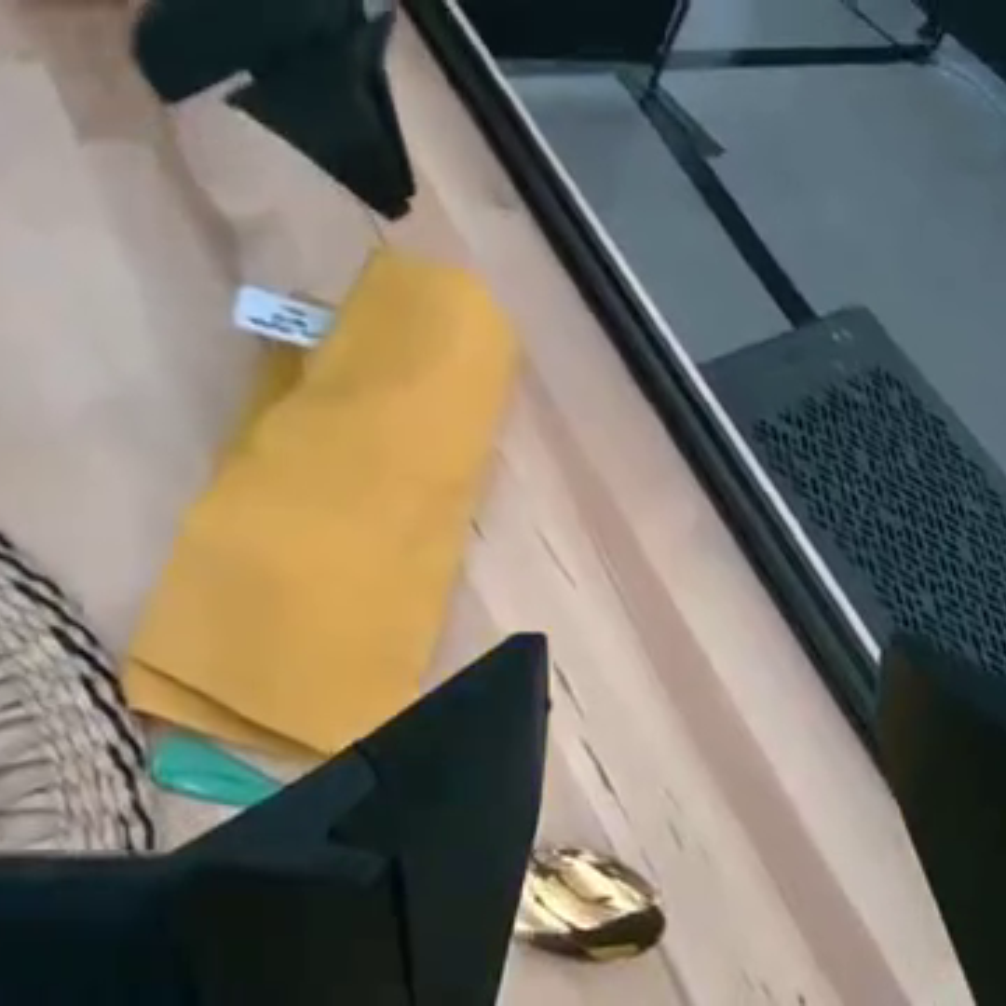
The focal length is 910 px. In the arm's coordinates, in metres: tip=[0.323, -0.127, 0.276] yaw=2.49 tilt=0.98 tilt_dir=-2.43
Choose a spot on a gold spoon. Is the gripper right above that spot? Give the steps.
Gold spoon: pixel (585, 895)
Spot straight below the gripper: (427, 965)
Offset right in the image ~ 0.055 m
Offset up in the image ~ 0.025 m
Image right, in the arm's axes = (cos(yaw), sin(yaw)) = (cos(2.49), sin(2.49)) = (-0.795, 0.606)
Image up, in the arm's axes = (-sin(yaw), cos(yaw)) = (-0.606, -0.795)
Move = offset right * image right + offset up * image up = 0.055 * (-0.795, 0.606) + 0.025 * (-0.606, -0.795) = (-0.059, 0.013) m
New position = tip + move = (0.323, -0.127) + (-0.059, 0.013) = (0.264, -0.114) m
Distance to move = sqrt((-0.059)**2 + 0.013**2) = 0.060 m
Lined up (within 0.02 m)? 0.060 >= 0.02, so no
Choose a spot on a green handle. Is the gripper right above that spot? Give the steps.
Green handle: pixel (219, 769)
Spot straight below the gripper: (427, 965)
Offset right in the image ~ -0.087 m
Offset up in the image ~ 0.063 m
Image right, in the arm's axes = (cos(yaw), sin(yaw)) = (cos(2.49), sin(2.49)) = (-0.795, 0.606)
Image up, in the arm's axes = (-sin(yaw), cos(yaw)) = (-0.606, -0.795)
Move = offset right * image right + offset up * image up = -0.087 * (-0.795, 0.606) + 0.063 * (-0.606, -0.795) = (0.031, -0.103) m
New position = tip + move = (0.323, -0.127) + (0.031, -0.103) = (0.354, -0.230) m
Distance to move = sqrt(0.031**2 + (-0.103)**2) = 0.108 m
Lined up (within 0.02 m)? 0.108 >= 0.02, so no
